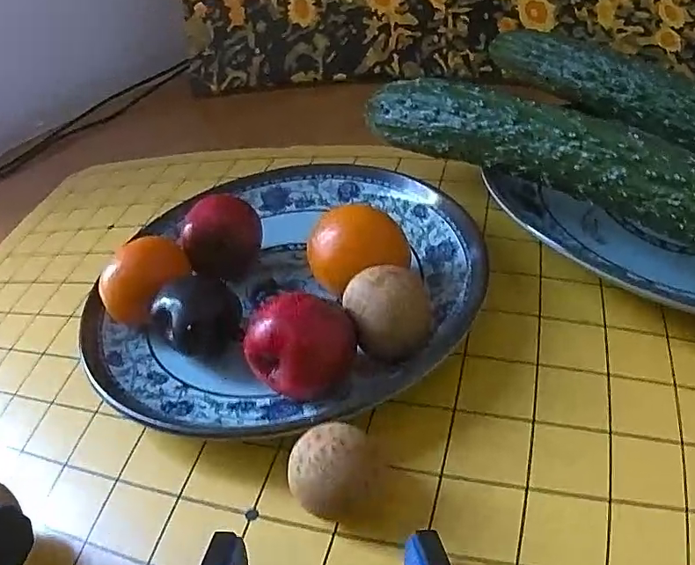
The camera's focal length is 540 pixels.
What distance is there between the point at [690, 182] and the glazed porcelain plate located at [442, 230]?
around 9.4 cm
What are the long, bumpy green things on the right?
They look like cucumbers with bumpy skin.
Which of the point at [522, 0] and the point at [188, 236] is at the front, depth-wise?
the point at [188, 236]
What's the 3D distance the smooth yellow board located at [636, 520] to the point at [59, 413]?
around 19.0 cm
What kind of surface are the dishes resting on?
They are resting on a yellow board marked with a grid of black lines.
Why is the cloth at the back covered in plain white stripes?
It isn't striped; it has a dark pattern with yellow-orange flowers.
